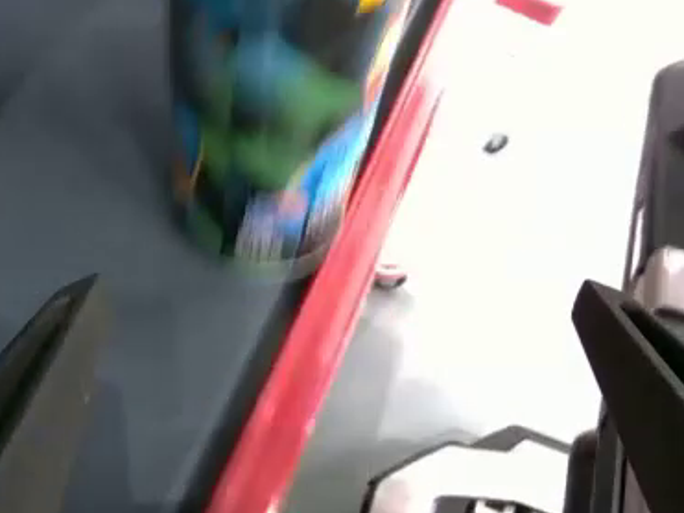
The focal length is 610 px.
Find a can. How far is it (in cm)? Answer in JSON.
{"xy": [283, 47], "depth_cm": 14.1}
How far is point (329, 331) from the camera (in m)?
0.237
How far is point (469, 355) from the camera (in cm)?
131.9
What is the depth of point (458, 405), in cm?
126.9
